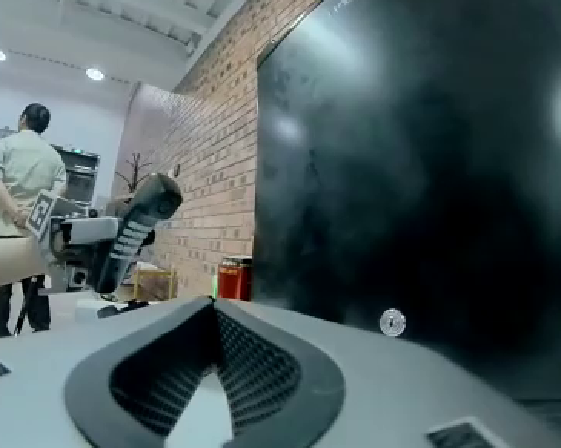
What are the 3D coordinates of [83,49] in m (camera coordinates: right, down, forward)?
(-1.815, -1.657, 1.303)

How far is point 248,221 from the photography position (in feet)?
3.197

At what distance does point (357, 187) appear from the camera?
22.2cm

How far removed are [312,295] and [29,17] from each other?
9.711 feet

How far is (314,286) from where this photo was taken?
0.822ft

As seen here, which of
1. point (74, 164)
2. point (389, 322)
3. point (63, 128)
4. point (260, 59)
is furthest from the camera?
point (74, 164)

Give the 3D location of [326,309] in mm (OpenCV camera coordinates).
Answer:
(47, 84, 235)

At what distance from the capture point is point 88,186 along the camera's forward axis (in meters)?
3.489

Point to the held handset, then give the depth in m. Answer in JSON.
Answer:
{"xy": [134, 218], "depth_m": 0.241}

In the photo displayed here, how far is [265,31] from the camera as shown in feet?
3.256

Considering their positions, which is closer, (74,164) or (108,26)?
(108,26)

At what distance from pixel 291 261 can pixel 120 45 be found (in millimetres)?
2532

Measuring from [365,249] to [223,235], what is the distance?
0.945 metres

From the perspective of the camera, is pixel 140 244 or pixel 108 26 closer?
pixel 140 244

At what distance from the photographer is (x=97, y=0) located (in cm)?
109.6

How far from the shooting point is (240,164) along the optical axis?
1051 millimetres

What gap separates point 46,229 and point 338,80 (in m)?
0.417

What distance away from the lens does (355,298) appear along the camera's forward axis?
0.214 metres
